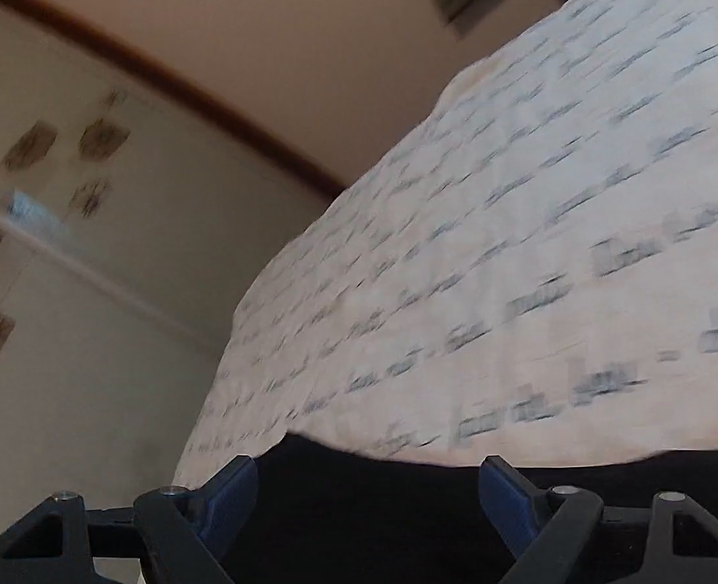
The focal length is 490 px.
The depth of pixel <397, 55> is 134 cm.
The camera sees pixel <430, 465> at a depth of 26 cm.
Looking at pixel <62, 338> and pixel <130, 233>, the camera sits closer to pixel <62, 338>.
